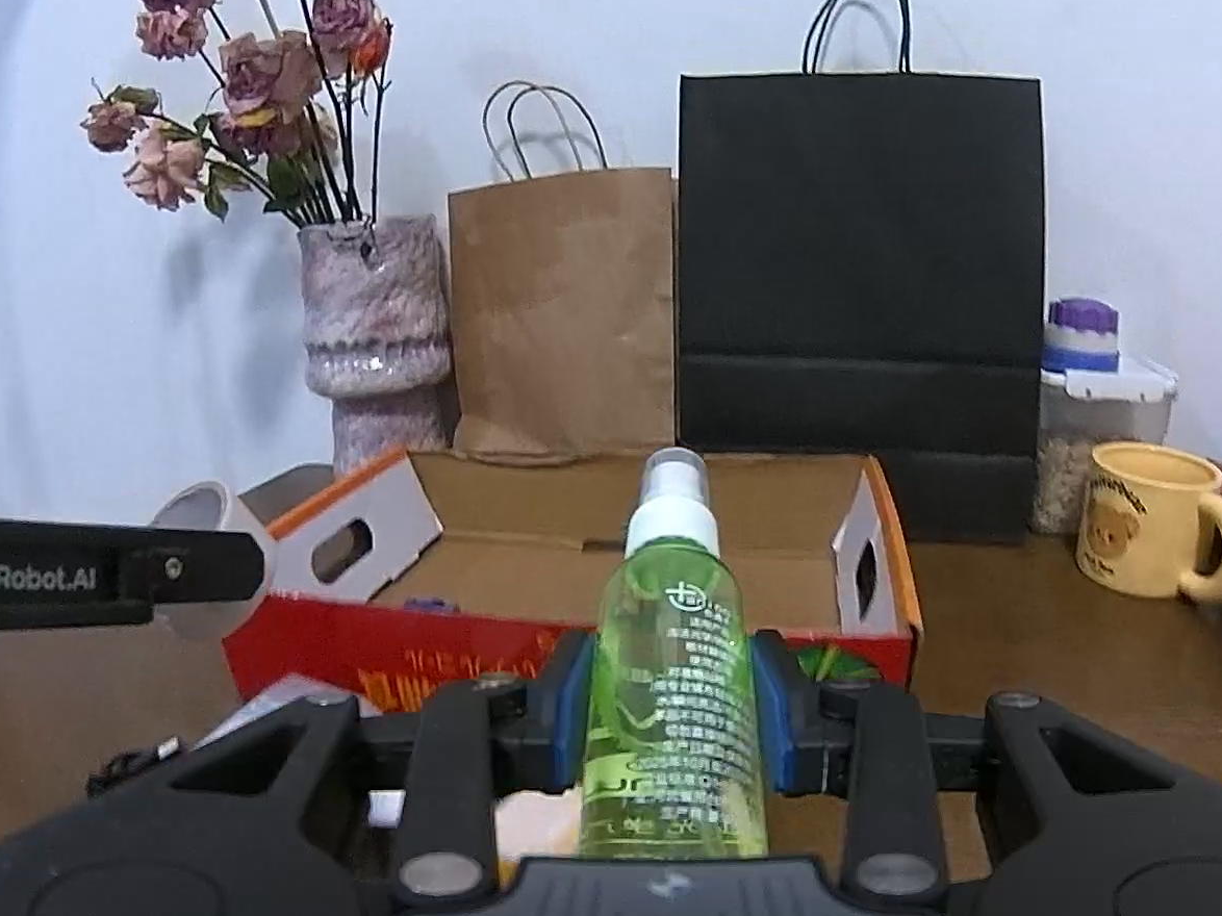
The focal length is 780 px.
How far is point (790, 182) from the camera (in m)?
0.508
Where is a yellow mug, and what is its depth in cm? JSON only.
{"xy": [1161, 534], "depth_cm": 42.1}
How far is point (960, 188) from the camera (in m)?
0.477
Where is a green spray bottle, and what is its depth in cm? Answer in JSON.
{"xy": [670, 712], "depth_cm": 11.5}
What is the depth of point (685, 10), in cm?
58.5
